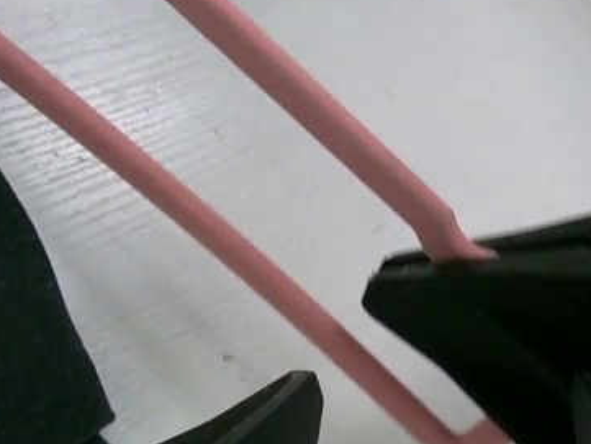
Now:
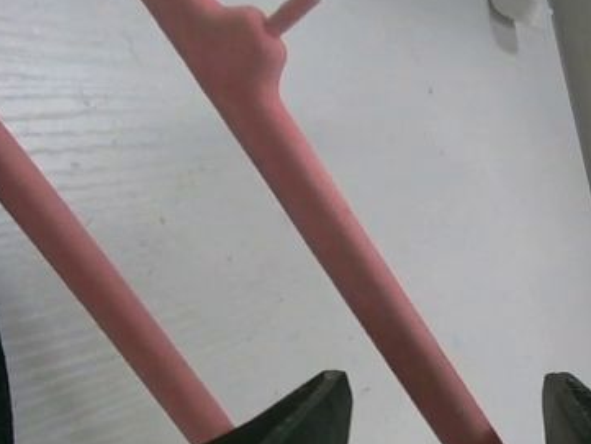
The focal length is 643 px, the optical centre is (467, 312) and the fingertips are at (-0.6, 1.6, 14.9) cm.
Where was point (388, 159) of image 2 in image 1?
[352, 12]
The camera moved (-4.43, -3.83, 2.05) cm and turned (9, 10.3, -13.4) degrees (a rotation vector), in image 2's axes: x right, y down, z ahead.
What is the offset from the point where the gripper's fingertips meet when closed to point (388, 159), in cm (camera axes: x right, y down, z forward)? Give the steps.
In image 1: (352, 12)
Lens distortion: small
Without the rotation = (352, 12) rotated by (-9, -10.3, 13.4) degrees = (301, 87)
Disparity in x = 301 - 388 = -87 px
Pixels from centre = 301 - 467 = -166 px
Depth = (focal length * move right - pixels from centre * move ahead) / disparity = (643 * (-4.43) - (-166) * 2.05) / (-87) = (-2848.49 - (-340.3)) / (-87) = -2508.19 / (-87) = 28.8 cm
Right of the camera = (x - centre x) * depth / focal length = (388 - 467) * 28.8 / 643 = -3.5 cm
Down from the camera = (y - centre y) * depth / focal length = (159 - 312) * 28.8 / 643 = -6.9 cm
From the fingertips = (right, down, depth) - fingertips = (-3.5, -6.9, 28.8) - (-0.6, 1.6, 14.9) = (-2.9, -8.5, 13.9) cm
Between the fingers? no
